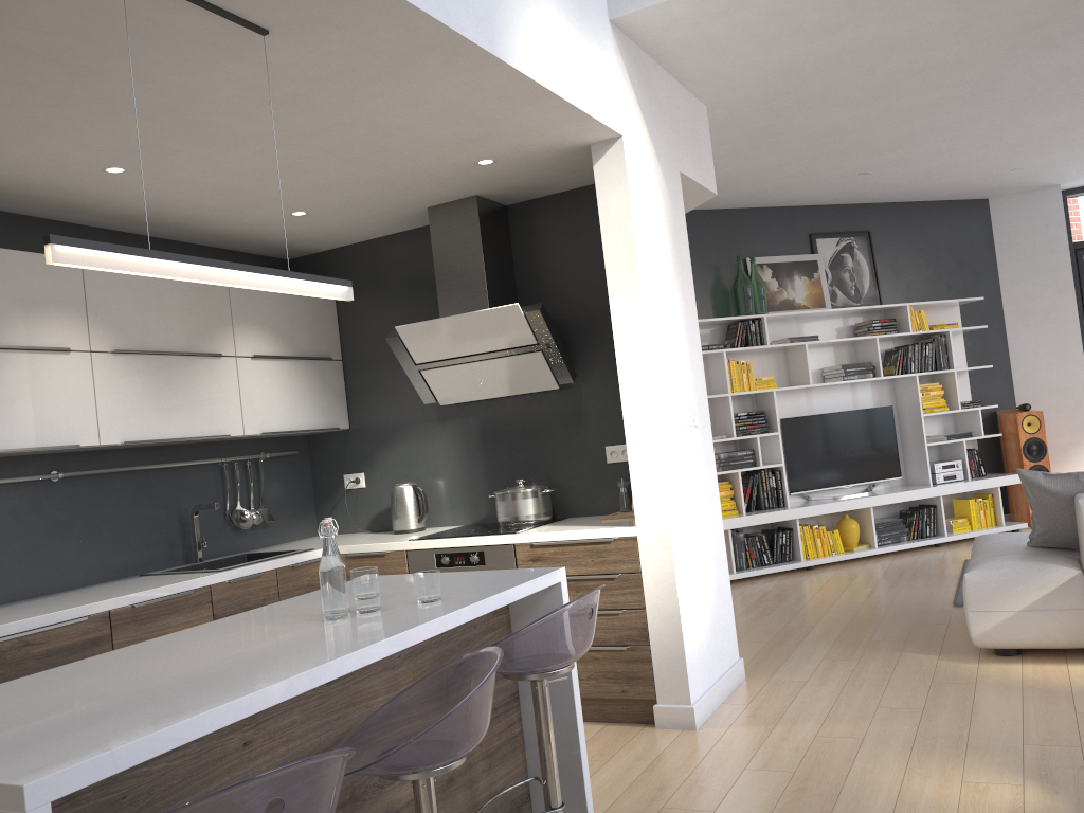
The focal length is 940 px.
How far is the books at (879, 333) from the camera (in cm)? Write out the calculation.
Edges: (855, 333), (898, 331)
Actual size ≈ 37.6 cm
Size in pixels = √((898 - 855)² + (333 - 331)²) = 43 px
Depth = focal length · actual size / size in pixels = 940 · 37.6 / 43 = 822.0 cm
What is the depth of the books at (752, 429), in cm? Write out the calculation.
Edges: (735, 430), (769, 428)
Actual size ≈ 27.2 cm
Size in pixels = √((769 - 735)² + (430 - 428)²) = 34 px
Depth = focal length · actual size / size in pixels = 940 · 27.2 / 34 = 752.0 cm
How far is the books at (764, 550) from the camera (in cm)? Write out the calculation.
Edges: (764, 531), (765, 565)
Actual size ≈ 26.6 cm
Size in pixels = √((765 - 764)² + (565 - 531)²) = 34 px
Depth = focal length · actual size / size in pixels = 940 · 26.6 / 34 = 735.4 cm
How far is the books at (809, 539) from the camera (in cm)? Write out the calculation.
Edges: (806, 525), (811, 559)
Actual size ≈ 27.6 cm
Size in pixels = √((811 - 806)² + (559 - 525)²) = 34 px
Depth = focal length · actual size / size in pixels = 940 · 27.6 / 34 = 763.1 cm
